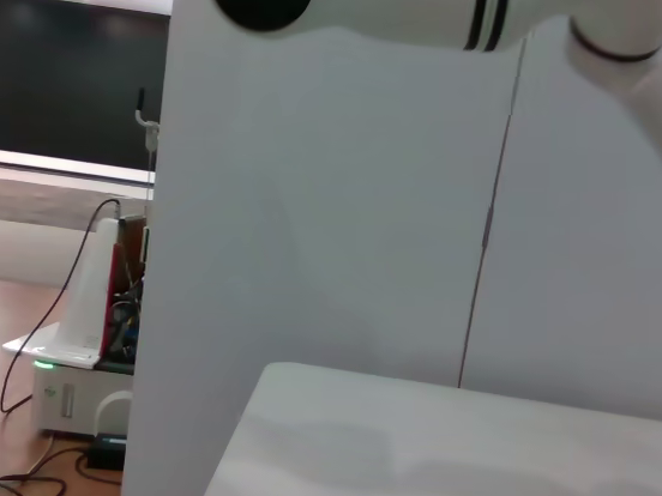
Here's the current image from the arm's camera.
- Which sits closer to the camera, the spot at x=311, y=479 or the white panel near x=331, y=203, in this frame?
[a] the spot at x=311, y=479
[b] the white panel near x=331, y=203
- a
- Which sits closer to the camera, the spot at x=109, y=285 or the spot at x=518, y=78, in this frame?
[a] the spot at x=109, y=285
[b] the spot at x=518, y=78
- b
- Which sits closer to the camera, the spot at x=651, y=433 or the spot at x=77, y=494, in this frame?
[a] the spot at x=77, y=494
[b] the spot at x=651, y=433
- b
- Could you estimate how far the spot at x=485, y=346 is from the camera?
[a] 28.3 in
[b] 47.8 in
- a
